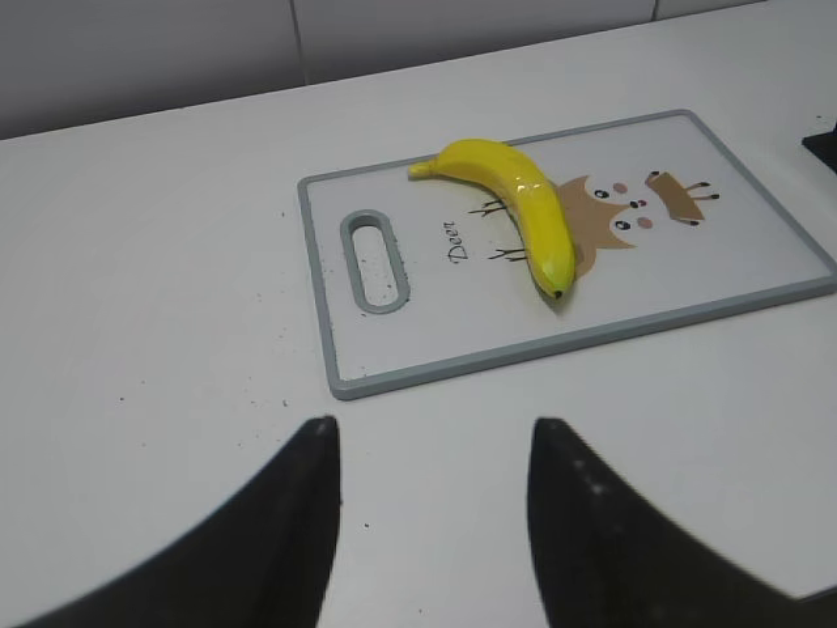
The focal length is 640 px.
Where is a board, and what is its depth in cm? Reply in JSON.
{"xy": [394, 380], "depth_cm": 40.2}
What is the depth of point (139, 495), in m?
0.37
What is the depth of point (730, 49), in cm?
65.6
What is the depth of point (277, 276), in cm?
47.5
